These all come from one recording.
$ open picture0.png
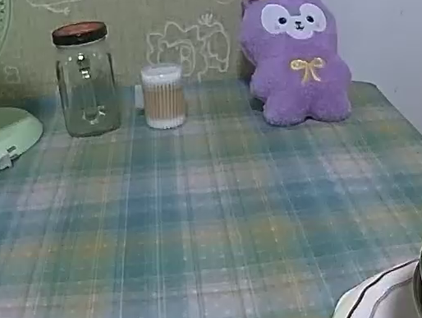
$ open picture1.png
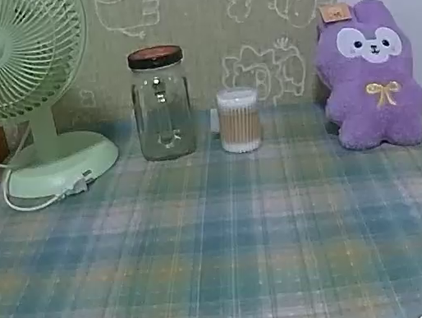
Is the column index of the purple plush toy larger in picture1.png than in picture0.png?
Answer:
Yes
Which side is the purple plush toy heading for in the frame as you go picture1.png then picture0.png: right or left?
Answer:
Left
